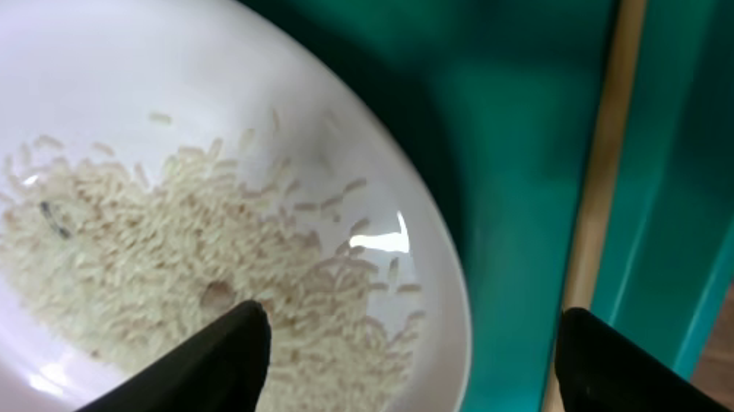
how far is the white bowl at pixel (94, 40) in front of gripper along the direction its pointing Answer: I'd say 1.6 inches.
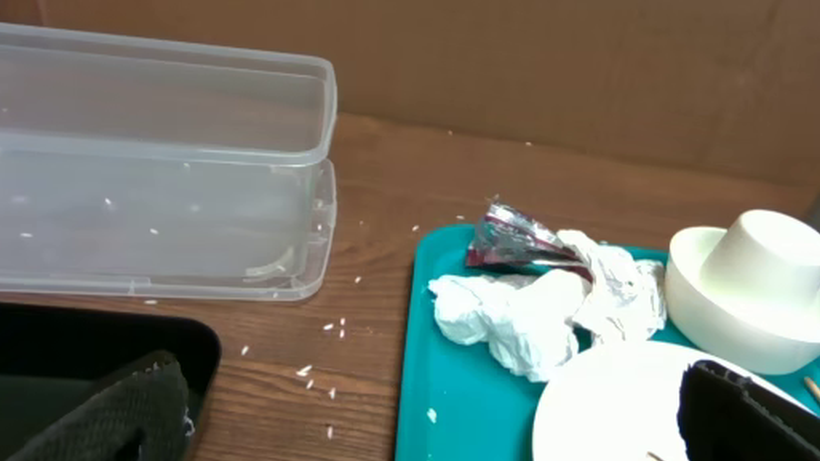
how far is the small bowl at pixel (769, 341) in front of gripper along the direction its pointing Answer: I'd say 6.8 inches.
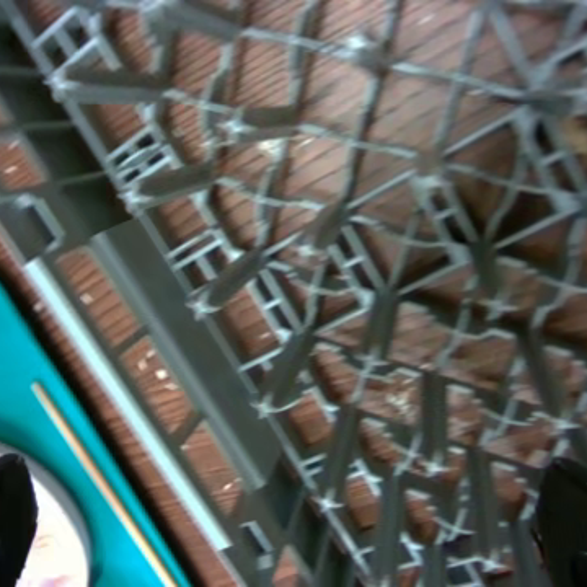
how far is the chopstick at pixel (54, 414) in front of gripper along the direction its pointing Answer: I'd say 9.4 inches.
